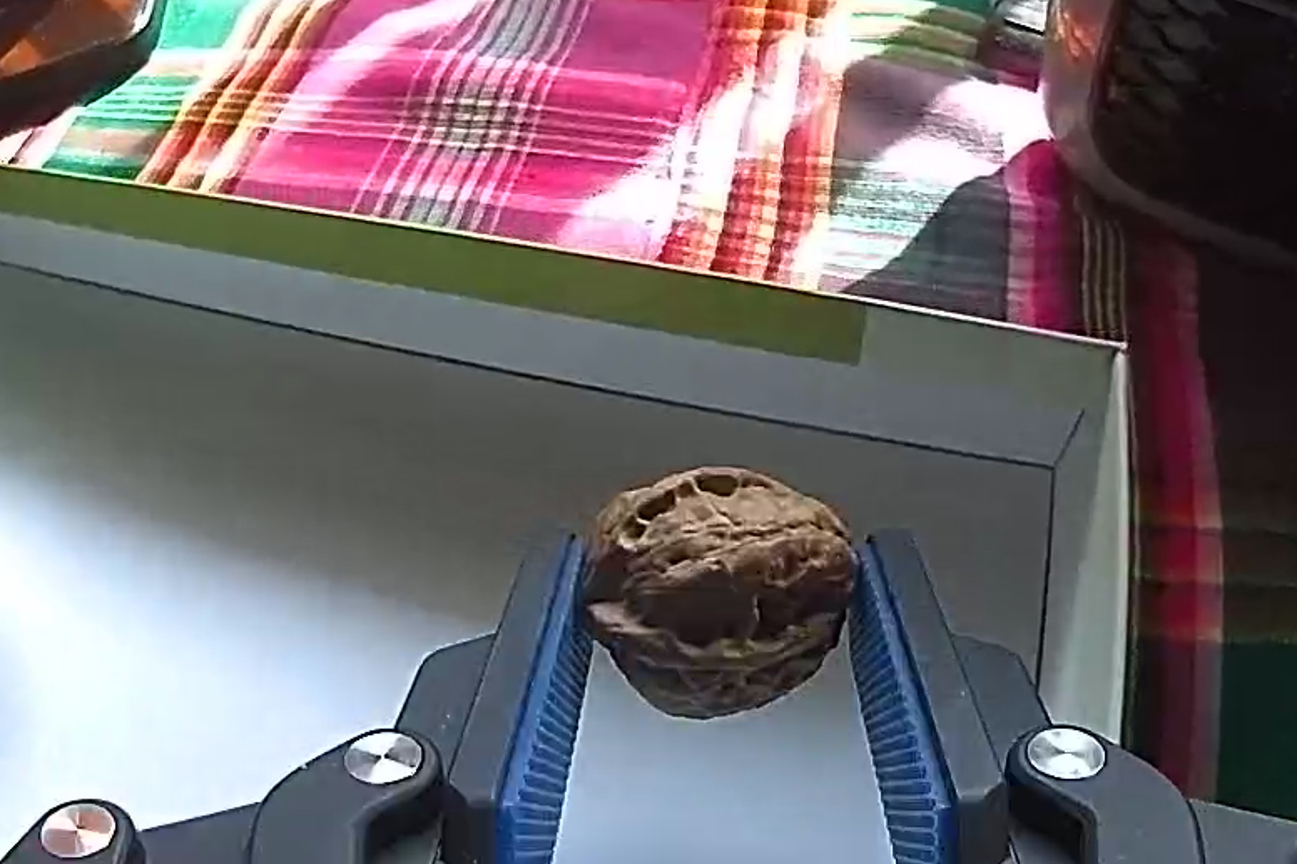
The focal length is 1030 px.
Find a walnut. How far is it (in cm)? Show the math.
Position in the image: (721, 580)
Edge pixels: (589, 572), (844, 615)
Size in pixels = √((844 - 589)² + (615 - 572)²) = 259 px
Real size ≈ 2.8 cm
Depth = focal length × real size / size in pixels = 1030 × 2.8 / 259 = 11.1 cm
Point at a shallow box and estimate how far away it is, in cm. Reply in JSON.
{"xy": [284, 445], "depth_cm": 17.1}
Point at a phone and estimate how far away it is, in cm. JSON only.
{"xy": [44, 37], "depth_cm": 24.2}
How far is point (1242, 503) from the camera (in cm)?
16.1
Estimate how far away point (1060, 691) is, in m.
0.128
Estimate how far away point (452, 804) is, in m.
0.074
